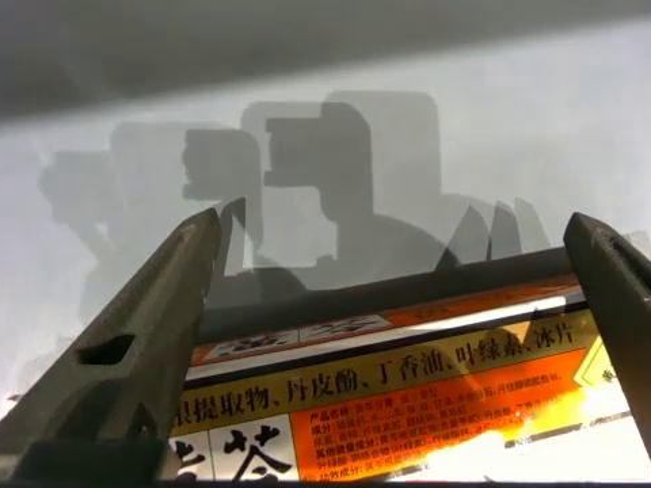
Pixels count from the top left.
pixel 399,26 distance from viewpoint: 7 inches
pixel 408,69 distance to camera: 6 inches
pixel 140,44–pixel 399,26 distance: 4 inches
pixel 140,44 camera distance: 6 inches
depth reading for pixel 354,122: 6 inches
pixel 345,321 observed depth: 6 inches
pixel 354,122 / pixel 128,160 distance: 3 inches
